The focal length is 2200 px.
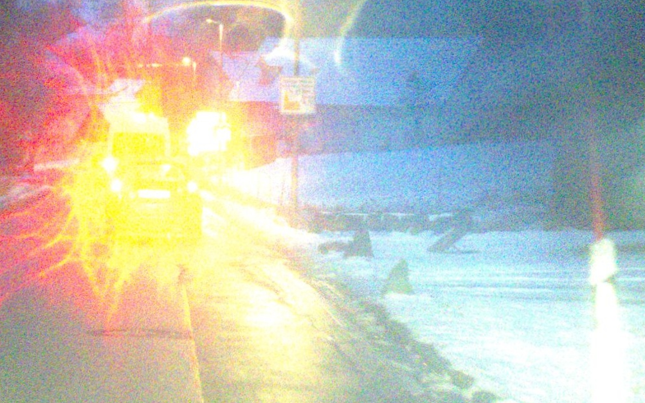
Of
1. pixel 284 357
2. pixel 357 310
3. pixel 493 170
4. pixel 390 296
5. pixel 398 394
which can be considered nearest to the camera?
pixel 493 170

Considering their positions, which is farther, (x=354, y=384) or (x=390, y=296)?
(x=390, y=296)

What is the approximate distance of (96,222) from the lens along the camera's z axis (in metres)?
36.7

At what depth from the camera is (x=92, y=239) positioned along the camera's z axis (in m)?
36.8

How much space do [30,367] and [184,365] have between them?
4.17 feet

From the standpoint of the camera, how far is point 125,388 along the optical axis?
1471 centimetres

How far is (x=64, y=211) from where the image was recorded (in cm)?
3678

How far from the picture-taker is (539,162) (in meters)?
11.4

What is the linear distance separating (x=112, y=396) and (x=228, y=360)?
9.47 ft

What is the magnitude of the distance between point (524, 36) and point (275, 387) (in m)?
4.33

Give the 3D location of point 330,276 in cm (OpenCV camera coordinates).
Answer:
(9, 91, 2695)

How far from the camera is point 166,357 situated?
55.6 ft

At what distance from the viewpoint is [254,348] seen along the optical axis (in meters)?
18.2

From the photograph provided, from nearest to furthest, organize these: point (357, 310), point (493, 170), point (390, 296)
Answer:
1. point (493, 170)
2. point (357, 310)
3. point (390, 296)

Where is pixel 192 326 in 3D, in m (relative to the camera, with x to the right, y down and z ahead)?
(-1.17, 1.12, 19.85)

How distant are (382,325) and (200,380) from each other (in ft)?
15.8

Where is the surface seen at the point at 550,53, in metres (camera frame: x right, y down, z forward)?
(1.17, -0.76, 11.42)

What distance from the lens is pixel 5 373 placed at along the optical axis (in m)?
15.6

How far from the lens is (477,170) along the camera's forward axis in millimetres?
11410

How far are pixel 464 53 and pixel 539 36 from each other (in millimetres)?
481

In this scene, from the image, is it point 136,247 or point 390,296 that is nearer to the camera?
point 390,296

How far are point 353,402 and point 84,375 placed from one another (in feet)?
6.53

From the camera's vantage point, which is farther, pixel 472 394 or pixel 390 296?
pixel 390 296
